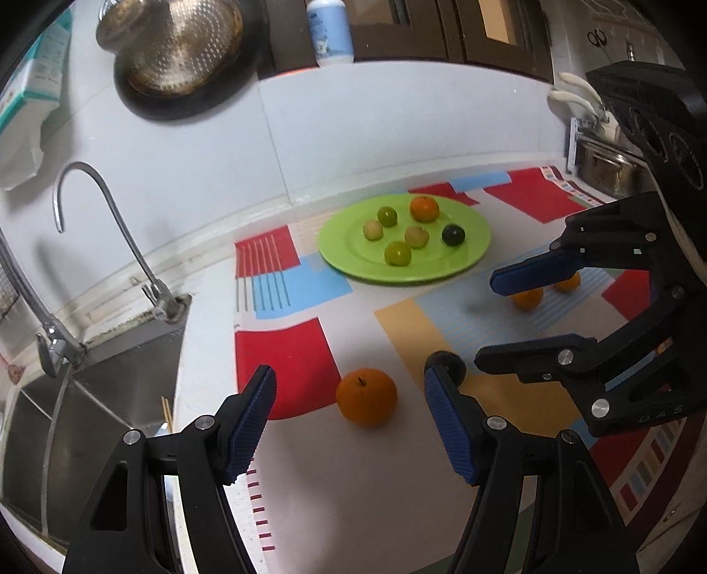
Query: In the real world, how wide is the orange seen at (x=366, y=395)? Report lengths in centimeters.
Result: 3.9cm
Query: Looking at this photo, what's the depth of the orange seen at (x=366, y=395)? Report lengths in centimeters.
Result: 15.7cm
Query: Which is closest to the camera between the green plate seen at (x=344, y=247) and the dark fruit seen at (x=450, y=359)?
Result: the dark fruit
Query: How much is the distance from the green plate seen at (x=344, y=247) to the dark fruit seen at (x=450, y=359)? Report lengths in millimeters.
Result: 199mm
